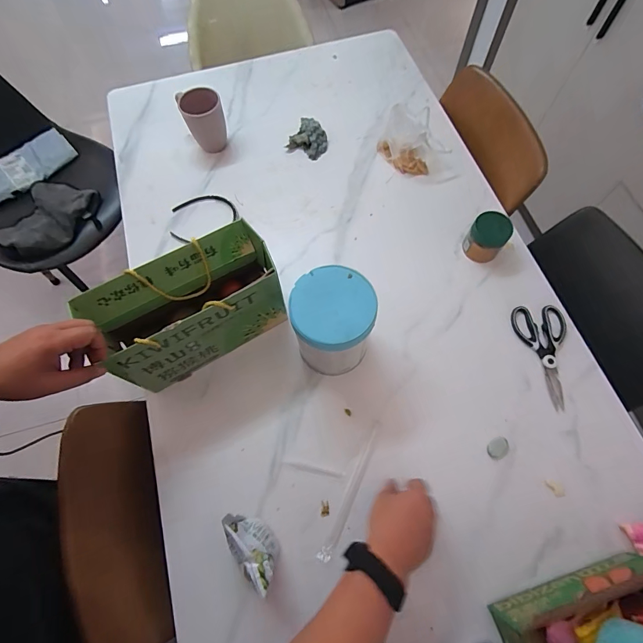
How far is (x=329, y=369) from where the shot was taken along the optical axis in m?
0.635

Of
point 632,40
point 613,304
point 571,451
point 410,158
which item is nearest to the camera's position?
point 571,451

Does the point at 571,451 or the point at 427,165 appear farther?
the point at 427,165

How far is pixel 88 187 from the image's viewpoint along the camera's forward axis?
1194 millimetres

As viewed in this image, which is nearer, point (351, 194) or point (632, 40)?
point (351, 194)

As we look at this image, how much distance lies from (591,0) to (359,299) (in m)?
1.341

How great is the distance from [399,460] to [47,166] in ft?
4.538

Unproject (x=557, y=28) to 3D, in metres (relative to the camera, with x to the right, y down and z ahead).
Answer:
(0.810, -1.000, 1.263)

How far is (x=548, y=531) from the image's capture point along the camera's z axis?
54.9cm

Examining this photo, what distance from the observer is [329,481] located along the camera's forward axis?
58.5 cm

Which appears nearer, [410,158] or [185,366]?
[185,366]

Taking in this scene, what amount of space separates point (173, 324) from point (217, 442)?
0.235 m

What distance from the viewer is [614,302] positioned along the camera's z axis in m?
0.669

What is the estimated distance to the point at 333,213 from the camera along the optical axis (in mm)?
797

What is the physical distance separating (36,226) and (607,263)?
4.849 feet

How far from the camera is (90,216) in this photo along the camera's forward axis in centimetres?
118.6

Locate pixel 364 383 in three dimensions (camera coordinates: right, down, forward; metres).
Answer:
(0.079, 0.115, 0.657)

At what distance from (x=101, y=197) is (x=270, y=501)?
113.2 centimetres

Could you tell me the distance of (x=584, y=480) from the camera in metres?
0.572

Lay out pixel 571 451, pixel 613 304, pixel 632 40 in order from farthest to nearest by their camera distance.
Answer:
1. pixel 632 40
2. pixel 613 304
3. pixel 571 451

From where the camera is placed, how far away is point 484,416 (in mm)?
612

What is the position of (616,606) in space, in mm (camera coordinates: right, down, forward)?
(363, 350, 429)

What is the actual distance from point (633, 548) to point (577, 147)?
127.4 cm
